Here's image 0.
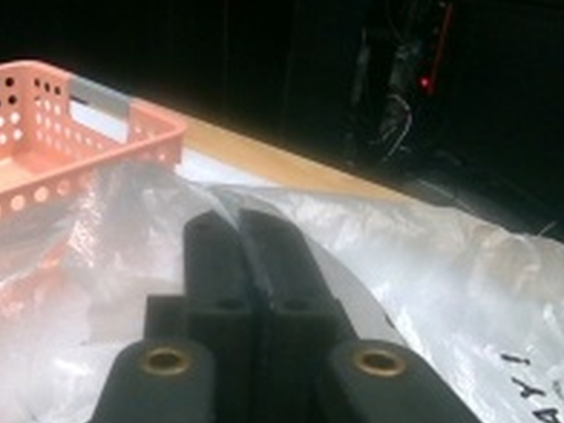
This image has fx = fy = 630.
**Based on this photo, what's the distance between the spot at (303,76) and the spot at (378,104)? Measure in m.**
I get 0.32 metres.

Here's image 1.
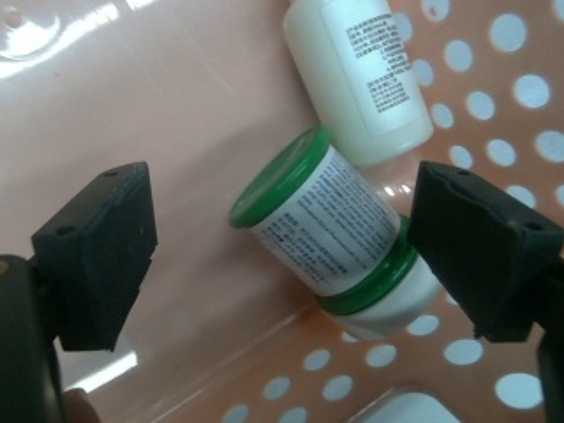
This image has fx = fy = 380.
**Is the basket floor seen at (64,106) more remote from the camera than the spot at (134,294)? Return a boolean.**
True

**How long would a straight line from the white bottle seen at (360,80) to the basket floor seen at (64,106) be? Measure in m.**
About 0.09 metres, straight-line.

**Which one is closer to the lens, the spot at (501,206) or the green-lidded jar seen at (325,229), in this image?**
The spot at (501,206) is nearer.

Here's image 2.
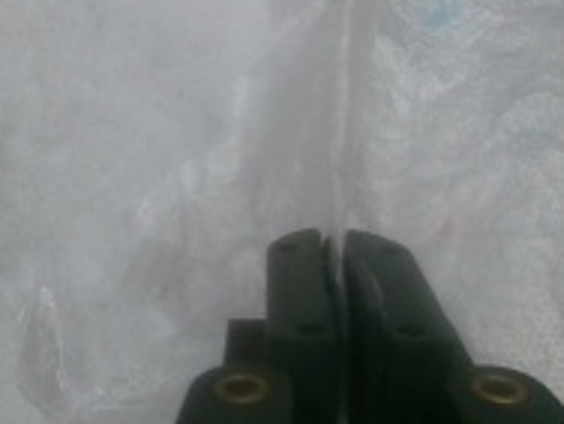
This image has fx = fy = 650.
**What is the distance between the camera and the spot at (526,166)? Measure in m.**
Depth: 0.13 metres.

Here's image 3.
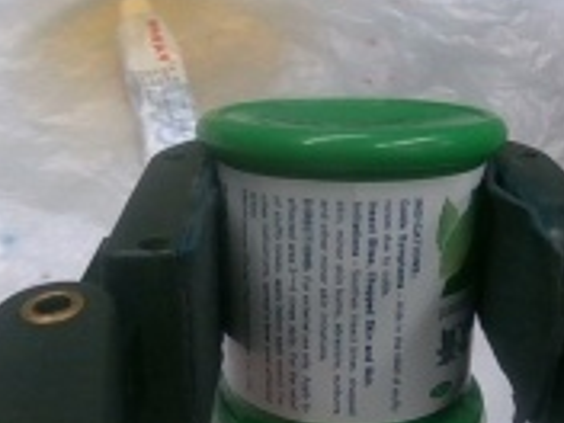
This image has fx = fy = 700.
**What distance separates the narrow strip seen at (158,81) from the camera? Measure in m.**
It's about 0.27 metres away.

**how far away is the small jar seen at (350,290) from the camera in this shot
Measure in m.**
Estimated at 0.08 metres.

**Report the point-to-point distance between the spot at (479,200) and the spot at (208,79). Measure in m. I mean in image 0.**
Somewhere around 0.87 metres.

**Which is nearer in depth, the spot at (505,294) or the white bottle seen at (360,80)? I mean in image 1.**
Should be the spot at (505,294).

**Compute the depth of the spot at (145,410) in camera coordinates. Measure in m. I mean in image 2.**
Approximately 0.10 metres.

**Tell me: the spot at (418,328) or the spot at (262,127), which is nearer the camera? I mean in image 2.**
Going with the spot at (418,328).

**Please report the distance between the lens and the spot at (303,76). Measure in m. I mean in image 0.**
About 1.73 metres from the camera.

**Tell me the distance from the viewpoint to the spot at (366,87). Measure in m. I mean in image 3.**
That's 0.30 metres.

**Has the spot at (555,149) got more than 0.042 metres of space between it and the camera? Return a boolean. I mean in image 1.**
True

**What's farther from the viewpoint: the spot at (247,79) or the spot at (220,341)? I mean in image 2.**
The spot at (247,79) is deeper.

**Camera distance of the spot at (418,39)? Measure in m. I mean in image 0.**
Maybe 1.96 metres.

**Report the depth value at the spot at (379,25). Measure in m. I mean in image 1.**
0.10 metres from the camera.

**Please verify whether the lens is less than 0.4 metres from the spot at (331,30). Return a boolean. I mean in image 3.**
True

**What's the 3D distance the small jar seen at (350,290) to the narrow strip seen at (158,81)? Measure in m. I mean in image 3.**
~0.21 metres

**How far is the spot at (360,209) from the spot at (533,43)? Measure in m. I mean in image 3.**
About 0.29 metres, straight-line.

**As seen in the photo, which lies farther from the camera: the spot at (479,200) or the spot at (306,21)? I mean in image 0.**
Looks like the spot at (479,200).

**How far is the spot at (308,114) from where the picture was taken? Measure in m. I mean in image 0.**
1.78 metres, roughly.

